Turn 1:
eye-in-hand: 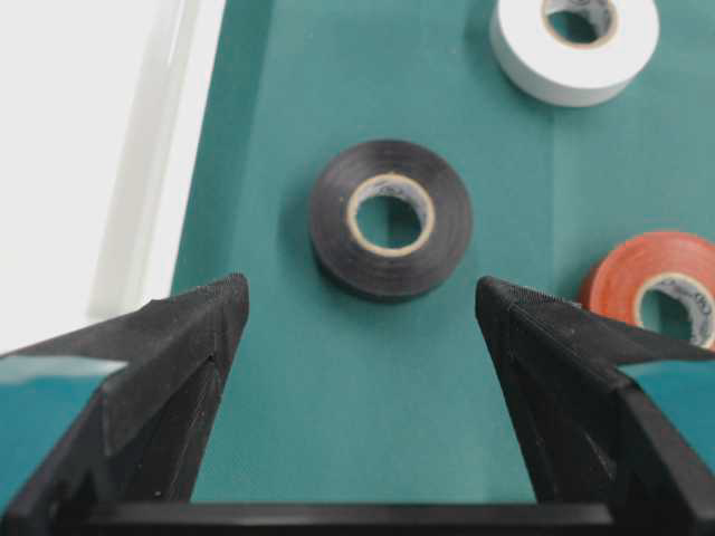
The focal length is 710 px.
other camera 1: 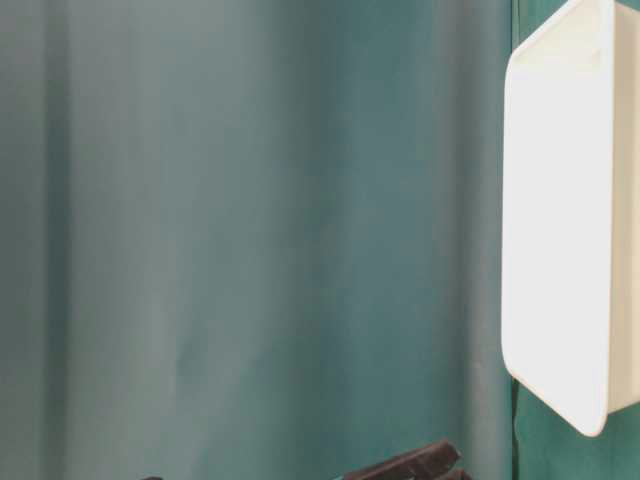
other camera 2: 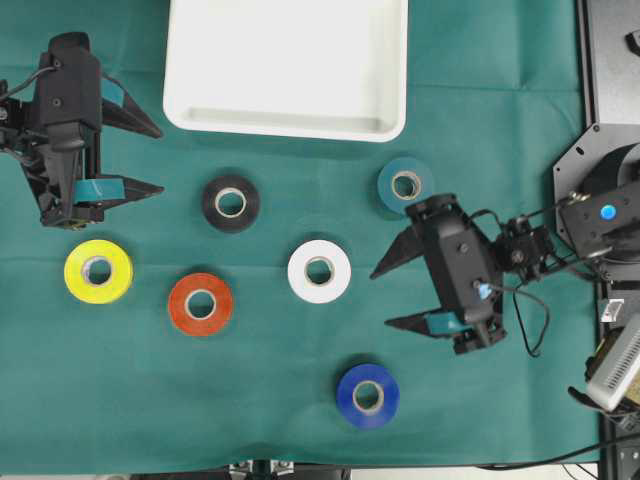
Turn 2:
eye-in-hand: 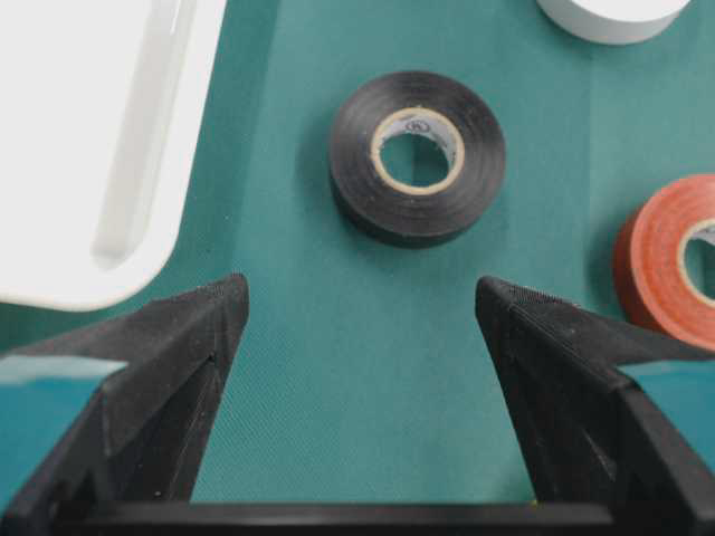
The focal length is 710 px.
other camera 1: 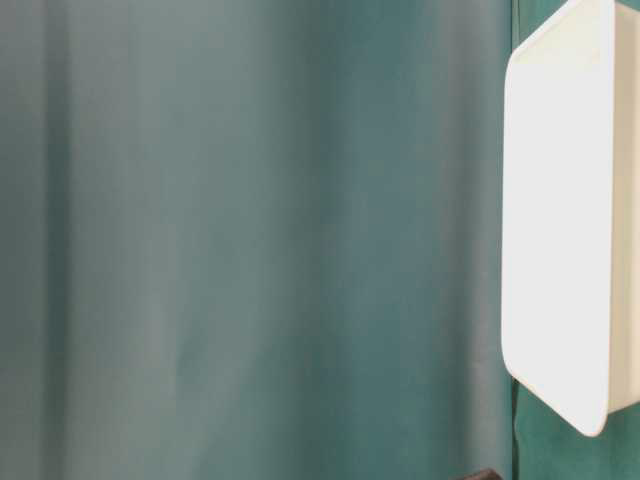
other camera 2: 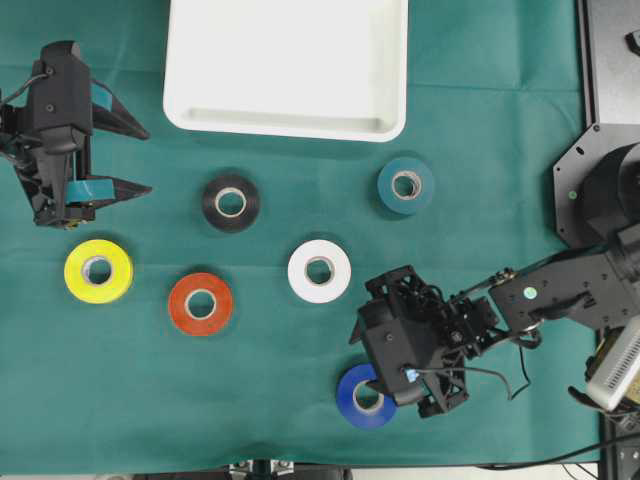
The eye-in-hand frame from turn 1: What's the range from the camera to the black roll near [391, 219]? The black roll near [391, 219] has a depth from the camera of 31.8 centimetres.
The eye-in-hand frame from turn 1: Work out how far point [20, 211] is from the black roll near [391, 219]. Point [20, 211] and the black roll near [391, 219] are 16.2 centimetres apart.
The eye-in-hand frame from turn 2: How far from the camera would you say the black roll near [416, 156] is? The scene depth at the black roll near [416, 156] is 29.7 centimetres.
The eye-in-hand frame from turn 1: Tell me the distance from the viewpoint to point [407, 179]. The picture puts point [407, 179] at a depth of 30.4 centimetres.
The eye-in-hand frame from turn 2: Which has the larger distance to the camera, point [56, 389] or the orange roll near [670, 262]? Of point [56, 389] and the orange roll near [670, 262], the one sitting further away is the orange roll near [670, 262].
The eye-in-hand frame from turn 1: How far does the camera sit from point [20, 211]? The z-distance from the camera to point [20, 211] is 30.7 centimetres.
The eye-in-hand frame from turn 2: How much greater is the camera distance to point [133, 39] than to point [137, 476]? Depth-wise, point [133, 39] exceeds point [137, 476] by 17.7 centimetres.
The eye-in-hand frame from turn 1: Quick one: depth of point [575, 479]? The camera is separated from point [575, 479] by 12.0 centimetres.
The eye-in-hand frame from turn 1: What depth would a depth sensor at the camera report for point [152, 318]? Point [152, 318] has a depth from the camera of 12.9 centimetres.
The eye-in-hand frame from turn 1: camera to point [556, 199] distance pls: The scene depth at point [556, 199] is 32.6 centimetres.
